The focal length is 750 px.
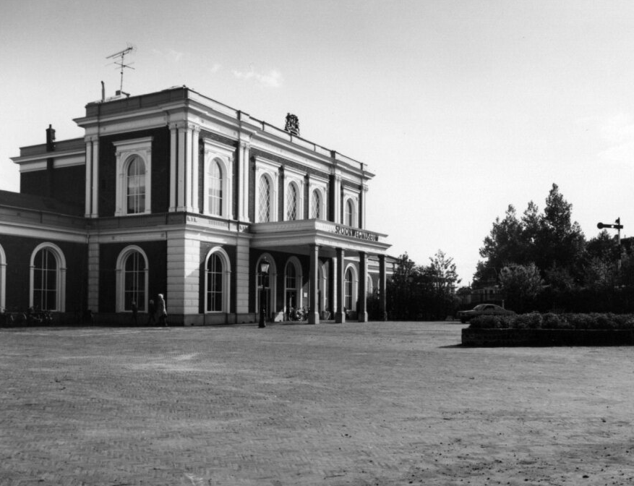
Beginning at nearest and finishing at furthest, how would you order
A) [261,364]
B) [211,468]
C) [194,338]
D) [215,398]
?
[211,468]
[215,398]
[261,364]
[194,338]

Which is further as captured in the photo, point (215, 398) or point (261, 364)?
point (261, 364)

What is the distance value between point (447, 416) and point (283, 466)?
10.6 ft

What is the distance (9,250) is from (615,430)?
3103 cm

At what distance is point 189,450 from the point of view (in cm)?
772

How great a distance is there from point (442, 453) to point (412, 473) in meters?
0.85

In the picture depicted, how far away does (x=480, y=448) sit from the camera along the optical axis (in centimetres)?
775

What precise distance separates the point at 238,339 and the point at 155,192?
15.5 meters

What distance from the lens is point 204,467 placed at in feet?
23.1

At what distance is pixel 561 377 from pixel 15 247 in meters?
27.9

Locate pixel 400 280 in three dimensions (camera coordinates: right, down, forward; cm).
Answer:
(601, 266, 5342)

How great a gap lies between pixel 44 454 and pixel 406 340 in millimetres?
18598

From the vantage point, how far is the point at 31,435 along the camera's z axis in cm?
848

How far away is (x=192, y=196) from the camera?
38.0 m

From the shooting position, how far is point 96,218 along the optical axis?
39.7m

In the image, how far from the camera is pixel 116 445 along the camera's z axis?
799 centimetres

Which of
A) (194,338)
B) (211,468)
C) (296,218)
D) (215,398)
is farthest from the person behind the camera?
(296,218)

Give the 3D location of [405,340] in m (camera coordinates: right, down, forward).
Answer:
(3.03, 3.33, 25.64)

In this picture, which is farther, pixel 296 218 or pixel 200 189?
pixel 296 218

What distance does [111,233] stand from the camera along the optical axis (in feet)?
129

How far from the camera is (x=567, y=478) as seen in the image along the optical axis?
21.6ft

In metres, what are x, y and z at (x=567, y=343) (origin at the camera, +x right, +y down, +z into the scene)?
(7.58, 3.03, 22.52)

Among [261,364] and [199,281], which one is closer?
[261,364]
